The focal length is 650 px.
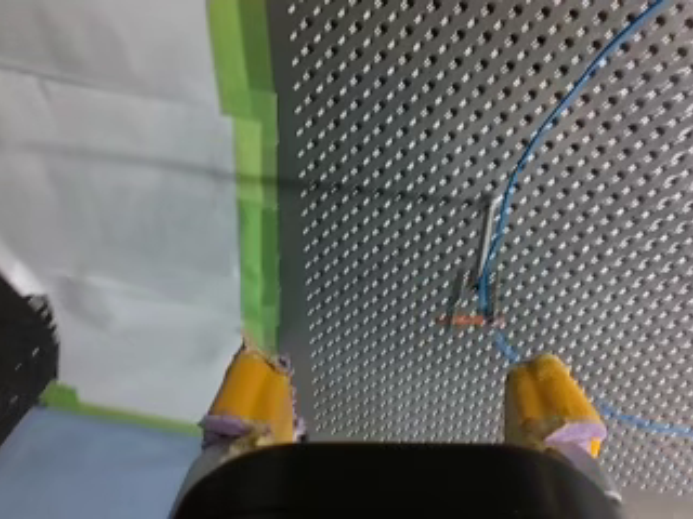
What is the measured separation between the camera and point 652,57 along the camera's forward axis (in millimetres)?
467

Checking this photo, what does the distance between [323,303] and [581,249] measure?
0.864ft

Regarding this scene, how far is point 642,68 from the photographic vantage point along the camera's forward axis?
47.3cm

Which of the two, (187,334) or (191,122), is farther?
(187,334)

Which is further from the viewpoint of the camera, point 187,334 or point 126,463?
point 126,463

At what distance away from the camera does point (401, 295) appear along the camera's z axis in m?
0.65

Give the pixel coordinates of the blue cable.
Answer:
(542, 130)

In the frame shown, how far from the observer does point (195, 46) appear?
0.56 m

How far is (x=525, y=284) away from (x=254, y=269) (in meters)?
0.27

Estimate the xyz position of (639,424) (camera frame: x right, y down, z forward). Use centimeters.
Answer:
(30.7, 17.3, 66.2)

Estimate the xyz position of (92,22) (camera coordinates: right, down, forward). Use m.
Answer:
(-0.215, -0.201, 0.577)

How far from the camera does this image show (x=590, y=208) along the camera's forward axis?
54.4 cm

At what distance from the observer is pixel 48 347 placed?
833 millimetres

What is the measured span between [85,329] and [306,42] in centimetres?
49.0

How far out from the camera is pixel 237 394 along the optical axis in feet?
0.38

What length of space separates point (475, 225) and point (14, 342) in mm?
561

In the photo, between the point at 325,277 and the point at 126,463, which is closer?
the point at 325,277

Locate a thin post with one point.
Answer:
[484,249]

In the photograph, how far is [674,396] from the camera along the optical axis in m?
0.63
